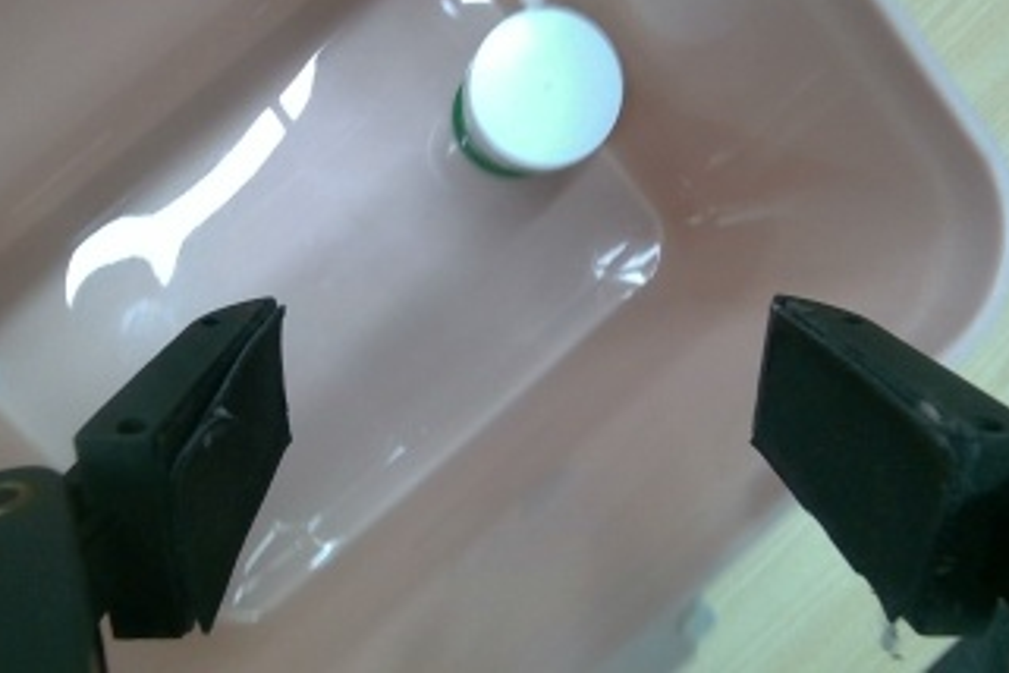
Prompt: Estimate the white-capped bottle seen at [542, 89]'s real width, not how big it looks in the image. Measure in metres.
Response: Close to 0.042 m.

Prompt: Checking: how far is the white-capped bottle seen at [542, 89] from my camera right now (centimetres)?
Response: Roughly 17.5 cm from the viewpoint.

